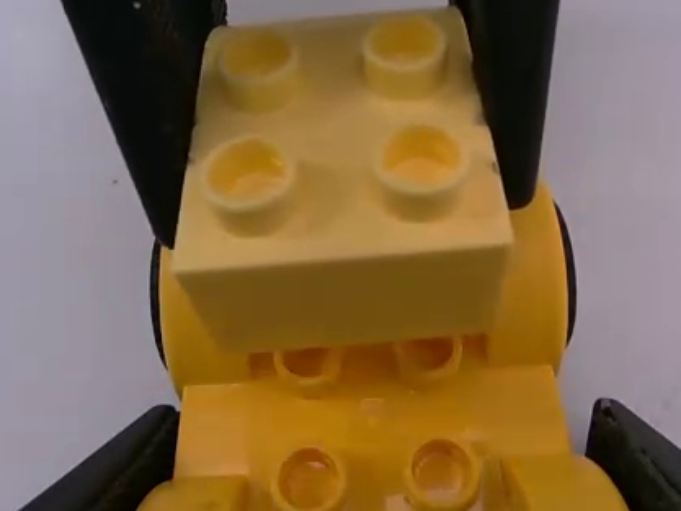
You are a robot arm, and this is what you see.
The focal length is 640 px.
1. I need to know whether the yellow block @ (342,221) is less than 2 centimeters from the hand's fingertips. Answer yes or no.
No
